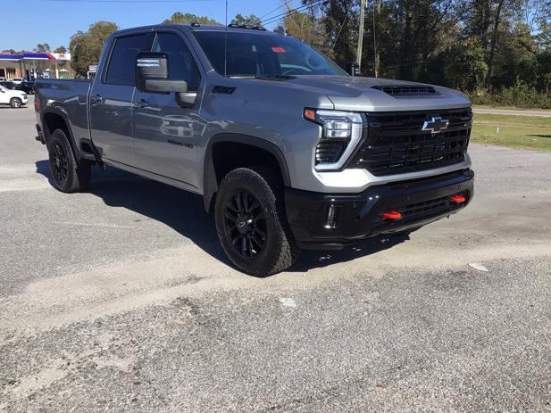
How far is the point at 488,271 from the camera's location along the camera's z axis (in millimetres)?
4554

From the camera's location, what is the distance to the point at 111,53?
6157 mm

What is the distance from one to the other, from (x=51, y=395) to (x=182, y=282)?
62.9 inches

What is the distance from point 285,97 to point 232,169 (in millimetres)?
957

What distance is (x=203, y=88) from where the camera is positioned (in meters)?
4.53

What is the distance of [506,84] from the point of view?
1570 inches

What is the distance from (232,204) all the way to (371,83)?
58.9 inches

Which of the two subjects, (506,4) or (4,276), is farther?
(506,4)

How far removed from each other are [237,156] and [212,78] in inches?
27.3

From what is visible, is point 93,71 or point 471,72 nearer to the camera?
point 93,71

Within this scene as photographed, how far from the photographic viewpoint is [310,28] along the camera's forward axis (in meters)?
54.4

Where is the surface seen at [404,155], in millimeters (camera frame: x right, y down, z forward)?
(958, -379, 3933)

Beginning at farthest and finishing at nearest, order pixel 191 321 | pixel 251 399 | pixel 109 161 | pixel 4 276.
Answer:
1. pixel 109 161
2. pixel 4 276
3. pixel 191 321
4. pixel 251 399

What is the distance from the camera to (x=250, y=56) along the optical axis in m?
4.93

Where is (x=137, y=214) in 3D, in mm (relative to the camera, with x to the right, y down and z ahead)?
(-1652, 97, 6357)

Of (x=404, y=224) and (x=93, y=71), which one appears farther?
(x=93, y=71)

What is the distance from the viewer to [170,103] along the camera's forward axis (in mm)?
4821

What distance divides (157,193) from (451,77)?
39.4 metres

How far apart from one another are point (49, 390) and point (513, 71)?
42941 mm

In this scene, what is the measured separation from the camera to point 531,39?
40.5 meters

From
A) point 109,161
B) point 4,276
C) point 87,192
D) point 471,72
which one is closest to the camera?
point 4,276

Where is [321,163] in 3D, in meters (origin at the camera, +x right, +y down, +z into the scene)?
(0.31, -0.29, 3.63)

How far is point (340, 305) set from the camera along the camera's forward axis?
383 cm
